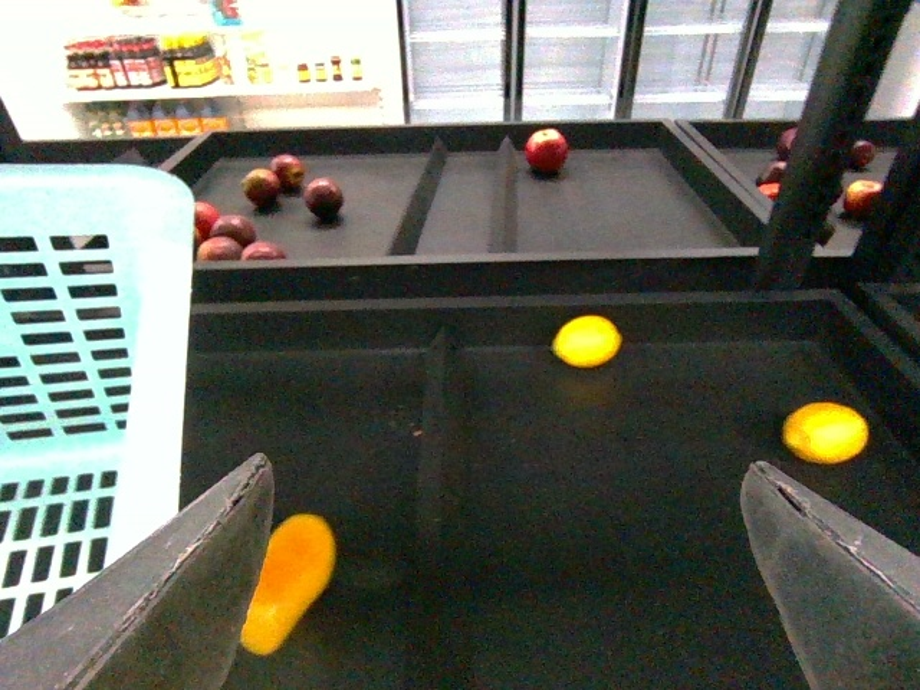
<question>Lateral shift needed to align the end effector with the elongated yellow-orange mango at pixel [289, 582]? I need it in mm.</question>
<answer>left: 142 millimetres</answer>
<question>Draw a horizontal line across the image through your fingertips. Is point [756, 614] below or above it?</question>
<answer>below</answer>
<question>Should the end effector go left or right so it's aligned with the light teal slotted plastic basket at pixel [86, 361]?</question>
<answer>left</answer>
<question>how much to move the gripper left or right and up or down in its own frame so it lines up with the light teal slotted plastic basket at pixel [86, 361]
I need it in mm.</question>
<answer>left: 236 millimetres, down: 108 millimetres</answer>
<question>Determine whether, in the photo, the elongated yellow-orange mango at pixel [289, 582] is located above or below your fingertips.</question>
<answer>below</answer>
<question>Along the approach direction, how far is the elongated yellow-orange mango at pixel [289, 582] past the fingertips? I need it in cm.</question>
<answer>21.7 centimetres</answer>
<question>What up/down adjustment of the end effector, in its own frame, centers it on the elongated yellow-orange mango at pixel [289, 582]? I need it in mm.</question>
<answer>down: 308 millimetres</answer>
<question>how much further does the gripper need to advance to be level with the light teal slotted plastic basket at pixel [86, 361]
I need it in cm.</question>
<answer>21.9 centimetres</answer>
